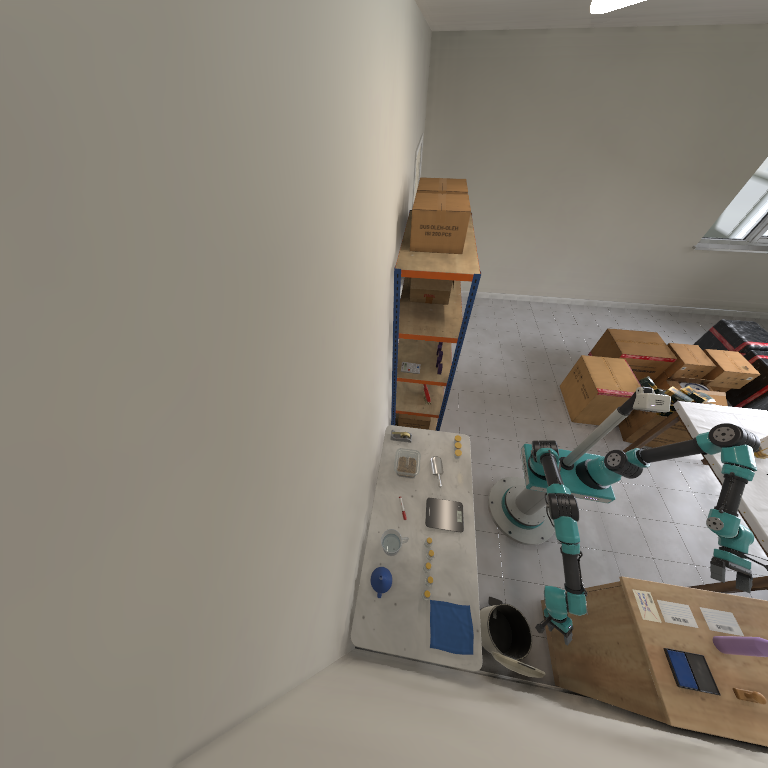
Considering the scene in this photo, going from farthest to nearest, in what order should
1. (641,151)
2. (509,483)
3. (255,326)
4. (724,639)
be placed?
(641,151)
(509,483)
(724,639)
(255,326)

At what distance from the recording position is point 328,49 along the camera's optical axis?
431 millimetres

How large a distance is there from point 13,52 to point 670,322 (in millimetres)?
5896

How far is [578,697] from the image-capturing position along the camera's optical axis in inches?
60.11

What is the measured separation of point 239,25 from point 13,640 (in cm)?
46.0

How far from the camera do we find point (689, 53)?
249.3 cm

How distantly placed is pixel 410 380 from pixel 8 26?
2039 millimetres

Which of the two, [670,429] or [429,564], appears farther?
[670,429]

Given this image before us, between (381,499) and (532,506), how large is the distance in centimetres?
120.8

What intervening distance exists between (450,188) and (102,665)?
210.3 centimetres

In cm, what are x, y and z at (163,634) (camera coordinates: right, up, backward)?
(-18.6, -21.1, -23.6)

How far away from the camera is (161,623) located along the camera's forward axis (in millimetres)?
232

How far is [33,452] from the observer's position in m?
0.14

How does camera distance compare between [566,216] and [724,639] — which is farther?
[566,216]

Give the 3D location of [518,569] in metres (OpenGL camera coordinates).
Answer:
(1.012, -1.396, -2.108)

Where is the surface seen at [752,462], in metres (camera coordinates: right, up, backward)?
(1.462, -0.311, -1.111)

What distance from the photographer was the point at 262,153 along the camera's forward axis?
298 mm

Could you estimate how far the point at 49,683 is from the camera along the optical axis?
0.16 metres

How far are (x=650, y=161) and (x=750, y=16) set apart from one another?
119.8 cm

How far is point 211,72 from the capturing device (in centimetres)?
22.2

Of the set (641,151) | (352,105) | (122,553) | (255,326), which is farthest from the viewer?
(641,151)

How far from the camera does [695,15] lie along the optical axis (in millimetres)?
1845

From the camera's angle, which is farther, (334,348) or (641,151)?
(641,151)
